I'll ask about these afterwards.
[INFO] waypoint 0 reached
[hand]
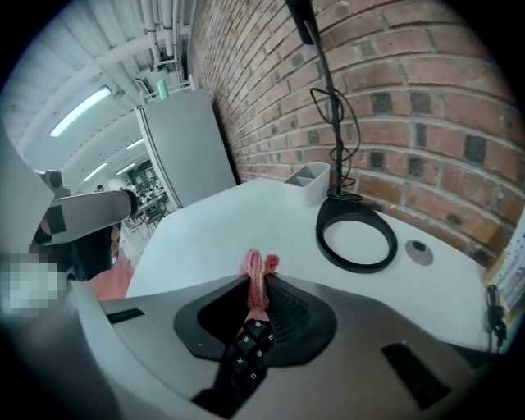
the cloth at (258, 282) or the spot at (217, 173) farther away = the spot at (217, 173)
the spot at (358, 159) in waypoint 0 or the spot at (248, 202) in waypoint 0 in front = the spot at (358, 159) in waypoint 0
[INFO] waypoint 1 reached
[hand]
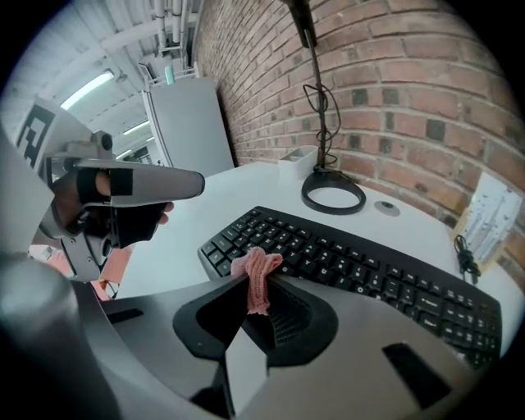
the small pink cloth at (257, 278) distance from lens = 10 centimeters
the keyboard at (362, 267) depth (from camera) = 10 centimeters
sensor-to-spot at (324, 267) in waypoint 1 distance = 11 centimeters
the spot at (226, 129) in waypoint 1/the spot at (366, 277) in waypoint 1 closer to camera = the spot at (366, 277) in waypoint 1
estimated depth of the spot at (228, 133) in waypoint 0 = 88 centimeters
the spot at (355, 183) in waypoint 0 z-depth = 27 centimeters
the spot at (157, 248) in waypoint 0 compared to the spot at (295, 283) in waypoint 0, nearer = the spot at (295, 283) in waypoint 0
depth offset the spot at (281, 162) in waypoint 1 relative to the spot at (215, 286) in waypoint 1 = 31 centimeters
